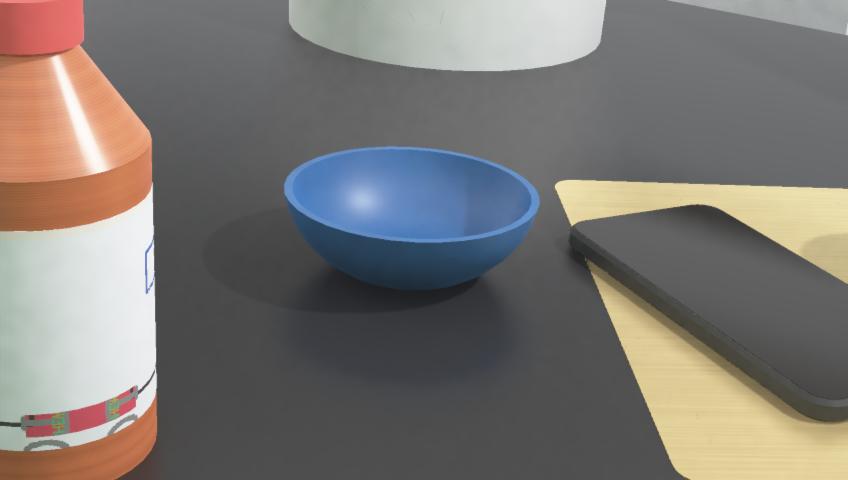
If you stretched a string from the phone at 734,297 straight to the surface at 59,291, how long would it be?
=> 25.3 centimetres
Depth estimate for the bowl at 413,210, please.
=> 55.1 centimetres
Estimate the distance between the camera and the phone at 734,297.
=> 49.7 centimetres
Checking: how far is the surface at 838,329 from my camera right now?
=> 47.8 centimetres
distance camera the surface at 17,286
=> 34.7 centimetres
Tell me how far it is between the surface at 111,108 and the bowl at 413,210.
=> 21.1 centimetres
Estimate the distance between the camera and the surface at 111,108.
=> 35.6 centimetres
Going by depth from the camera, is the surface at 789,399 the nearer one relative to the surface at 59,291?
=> No
